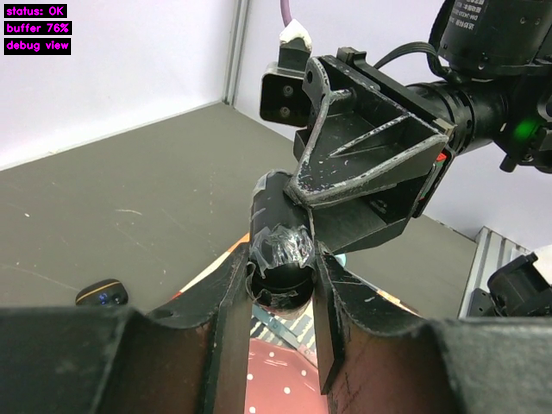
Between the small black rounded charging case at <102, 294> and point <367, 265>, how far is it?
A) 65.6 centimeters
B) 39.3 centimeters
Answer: B) 39.3 centimeters
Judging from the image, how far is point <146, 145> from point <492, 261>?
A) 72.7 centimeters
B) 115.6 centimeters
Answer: A) 72.7 centimeters
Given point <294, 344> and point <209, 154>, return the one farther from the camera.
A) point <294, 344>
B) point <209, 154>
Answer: B) point <209, 154>
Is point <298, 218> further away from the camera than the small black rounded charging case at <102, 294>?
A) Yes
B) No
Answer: B) No
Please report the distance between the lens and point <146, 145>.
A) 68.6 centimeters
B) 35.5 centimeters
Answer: A) 68.6 centimeters
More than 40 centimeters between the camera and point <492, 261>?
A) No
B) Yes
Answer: B) Yes
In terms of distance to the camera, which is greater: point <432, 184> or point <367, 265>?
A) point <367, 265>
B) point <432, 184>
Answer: A) point <367, 265>
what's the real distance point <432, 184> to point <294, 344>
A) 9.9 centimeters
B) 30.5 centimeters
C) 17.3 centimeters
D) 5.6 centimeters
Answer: B) 30.5 centimeters
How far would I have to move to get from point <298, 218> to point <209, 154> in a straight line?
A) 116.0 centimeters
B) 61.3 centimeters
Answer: B) 61.3 centimeters
